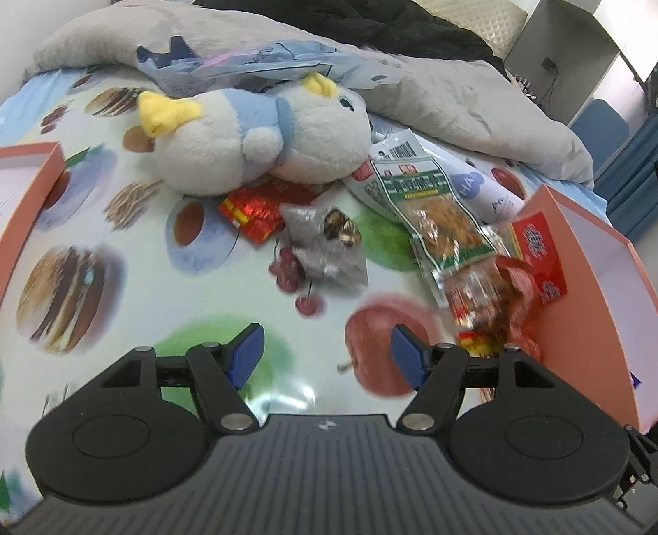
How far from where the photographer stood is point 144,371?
0.241 feet

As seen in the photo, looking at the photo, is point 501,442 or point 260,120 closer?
point 501,442

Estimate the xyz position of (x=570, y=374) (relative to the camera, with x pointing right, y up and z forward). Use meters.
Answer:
(0.239, -0.115, 0.218)

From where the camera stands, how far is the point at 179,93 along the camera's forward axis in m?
0.253

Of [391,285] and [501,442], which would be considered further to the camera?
[391,285]

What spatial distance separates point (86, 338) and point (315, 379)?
0.173 m

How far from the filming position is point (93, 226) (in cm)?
21.5

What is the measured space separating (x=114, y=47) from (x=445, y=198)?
0.561 meters

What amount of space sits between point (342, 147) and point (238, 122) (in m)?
0.099

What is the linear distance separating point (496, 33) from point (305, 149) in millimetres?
1964

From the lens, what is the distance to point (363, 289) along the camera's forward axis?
27.4cm

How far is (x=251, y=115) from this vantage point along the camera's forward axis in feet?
0.748

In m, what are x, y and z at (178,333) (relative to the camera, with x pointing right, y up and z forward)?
(-0.107, -0.054, 0.197)

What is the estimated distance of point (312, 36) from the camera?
1.415ft

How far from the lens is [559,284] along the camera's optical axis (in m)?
0.258

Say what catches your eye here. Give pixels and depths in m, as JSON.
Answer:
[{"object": "plush toy", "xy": [255, 136], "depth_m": 0.219}, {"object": "fruit-print sheet", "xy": [230, 288], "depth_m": 0.234}, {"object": "grey duvet", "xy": [452, 95], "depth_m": 0.511}]

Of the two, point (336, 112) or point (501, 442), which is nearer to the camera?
point (501, 442)

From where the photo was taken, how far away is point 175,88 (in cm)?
24.9
